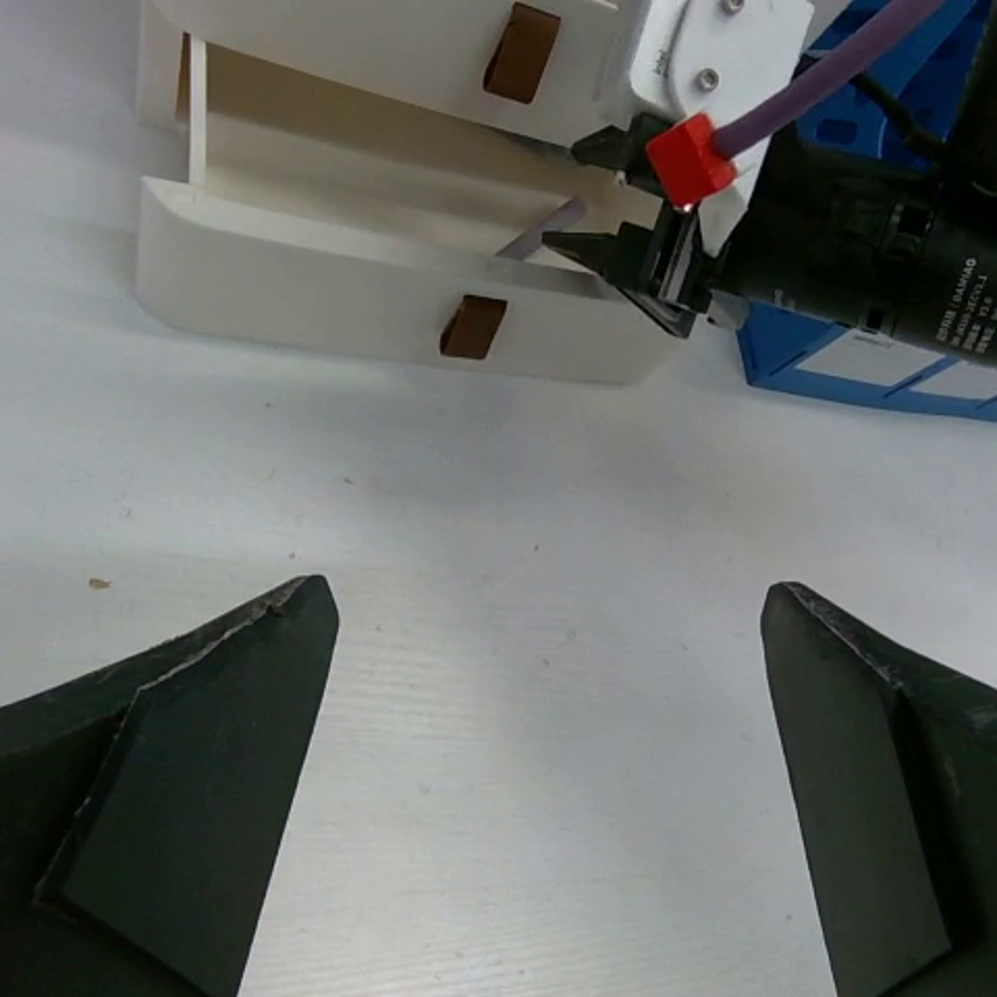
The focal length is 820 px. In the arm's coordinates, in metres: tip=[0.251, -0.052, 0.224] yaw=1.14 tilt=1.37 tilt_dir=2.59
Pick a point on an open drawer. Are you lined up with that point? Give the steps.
Open drawer: at (343, 291)
Where the gripper would land if it went straight down: (294, 753)
Offset right in the picture ≈ -0.020 m (measured parallel to the ground, though from here the point appears right of the landing spot)
Offset up in the picture ≈ 0.175 m
Picture right, in the arm's axes = (cos(yaw), sin(yaw)) = (cos(1.14), sin(1.14)) = (0.418, 0.909)
Picture up, in the arm's axes = (-sin(yaw), cos(yaw)) = (-0.909, 0.418)
Move = offset right × picture right + offset up × picture up = -0.020 × (0.418, 0.909) + 0.175 × (-0.909, 0.418) = (-0.167, 0.055) m
Target = tip + move = (0.251, -0.052) + (-0.167, 0.055) = (0.084, 0.003) m
Length of the move = √((-0.167)² + 0.055²) = 0.176 m
Lined up (within 0.02 m)? 0.176 ≥ 0.02, so no
